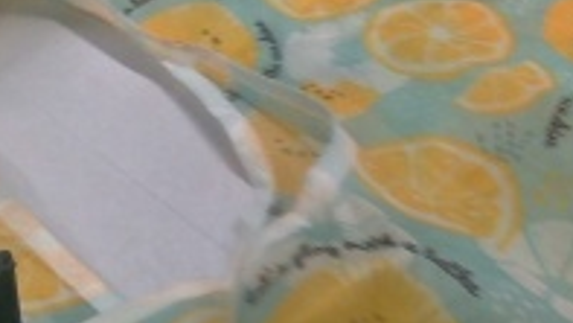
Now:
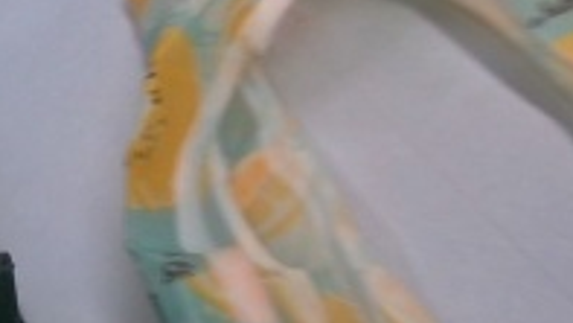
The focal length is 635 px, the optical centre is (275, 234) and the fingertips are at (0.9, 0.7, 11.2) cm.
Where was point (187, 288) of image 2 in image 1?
out of view
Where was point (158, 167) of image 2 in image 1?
out of view
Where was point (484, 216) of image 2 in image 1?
[93, 152]
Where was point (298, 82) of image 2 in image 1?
out of view
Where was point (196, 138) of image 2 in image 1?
out of view
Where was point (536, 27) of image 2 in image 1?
[129, 15]
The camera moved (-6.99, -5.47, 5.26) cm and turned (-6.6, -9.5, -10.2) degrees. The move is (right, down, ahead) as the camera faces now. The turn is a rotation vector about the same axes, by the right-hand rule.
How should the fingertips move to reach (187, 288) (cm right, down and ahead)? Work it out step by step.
Match in image 1: out of view, so can't triangulate
Depth by eye: about 10.7 cm
Right of the camera = (x - centre x) * depth / focal length = (187 - 275) * 10.7 / 635 = -1.5 cm
Down from the camera = (y - centre y) * depth / focal length = (288 - 234) * 10.7 / 635 = 0.9 cm
Offset = (right, down, depth) - fingertips = (-1.5, 0.9, 10.7) - (0.9, 0.7, 11.2) = (-2.4, 0.2, -0.5) cm
Is that point where the fingertips would close? maybe
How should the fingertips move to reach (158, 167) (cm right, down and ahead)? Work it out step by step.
Match in image 1: out of view, so can't triangulate
Depth by eye: about 13.4 cm
Right of the camera = (x - centre x) * depth / focal length = (158 - 275) * 13.4 / 635 = -2.5 cm
Down from the camera = (y - centre y) * depth / focal length = (167 - 234) * 13.4 / 635 = -1.4 cm
Offset = (right, down, depth) - fingertips = (-2.5, -1.4, 13.4) - (0.9, 0.7, 11.2) = (-3.4, -2.1, 2.2) cm
Is that point where the fingertips would close? no
